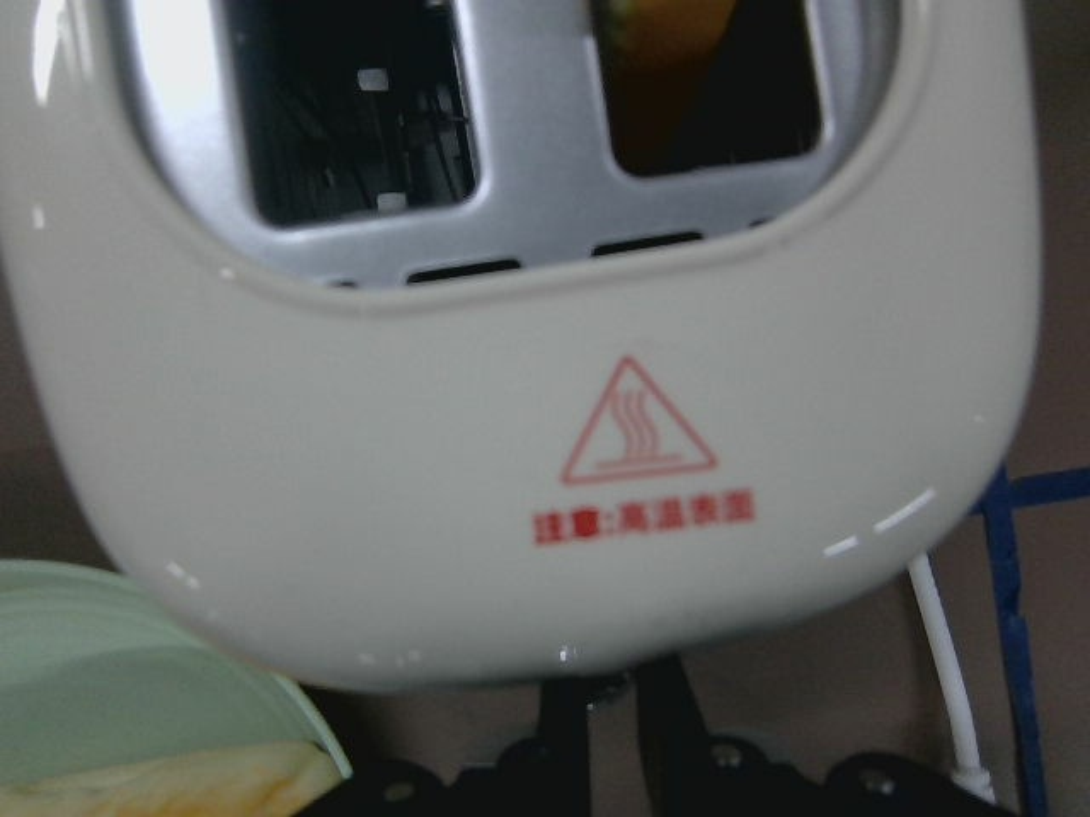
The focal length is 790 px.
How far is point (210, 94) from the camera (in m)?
0.090
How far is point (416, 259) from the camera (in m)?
0.093
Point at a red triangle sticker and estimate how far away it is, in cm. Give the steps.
Pixel: (637, 434)
Endpoints: (627, 357), (640, 478)
Size in the image = √((640 - 627)² + (478 - 357)²) = 122 px
True size ≈ 1.4 cm
Distance = focal length · true size / size in the image = 790 · 1.4 / 122 = 9.1 cm
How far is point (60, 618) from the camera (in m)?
0.228
